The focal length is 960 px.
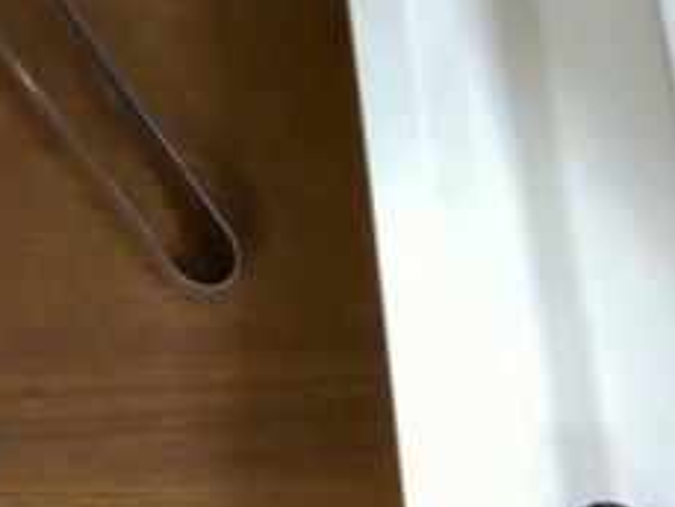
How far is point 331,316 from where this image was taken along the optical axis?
306 millimetres

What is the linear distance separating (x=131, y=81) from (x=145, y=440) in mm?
115

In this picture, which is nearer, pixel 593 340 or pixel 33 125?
pixel 33 125

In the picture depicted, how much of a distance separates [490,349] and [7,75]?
176mm

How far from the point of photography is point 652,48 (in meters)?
0.302

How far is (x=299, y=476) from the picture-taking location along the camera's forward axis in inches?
11.56

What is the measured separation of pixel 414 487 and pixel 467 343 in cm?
7.4

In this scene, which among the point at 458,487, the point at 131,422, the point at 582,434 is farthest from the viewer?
the point at 582,434

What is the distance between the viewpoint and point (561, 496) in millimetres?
313

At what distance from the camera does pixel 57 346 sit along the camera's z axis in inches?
11.12

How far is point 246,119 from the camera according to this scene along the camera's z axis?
311 millimetres

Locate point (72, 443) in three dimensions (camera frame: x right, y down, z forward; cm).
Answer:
(-7.9, 5.7, 27.8)

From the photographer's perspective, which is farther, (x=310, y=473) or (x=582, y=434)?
(x=582, y=434)

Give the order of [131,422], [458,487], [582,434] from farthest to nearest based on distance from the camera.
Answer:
[582,434] → [131,422] → [458,487]

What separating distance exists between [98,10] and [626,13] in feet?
0.533

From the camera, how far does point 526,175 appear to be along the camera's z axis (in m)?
0.331

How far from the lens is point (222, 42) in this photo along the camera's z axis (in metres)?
0.315

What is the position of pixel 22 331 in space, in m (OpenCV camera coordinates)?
(-0.095, 0.024, 0.280)

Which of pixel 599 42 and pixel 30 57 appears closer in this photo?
pixel 30 57

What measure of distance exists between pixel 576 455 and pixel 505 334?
41mm

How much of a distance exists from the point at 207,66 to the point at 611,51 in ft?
0.405

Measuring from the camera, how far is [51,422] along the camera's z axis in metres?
0.278

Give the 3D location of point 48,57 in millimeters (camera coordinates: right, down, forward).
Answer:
(-93, -64, 299)
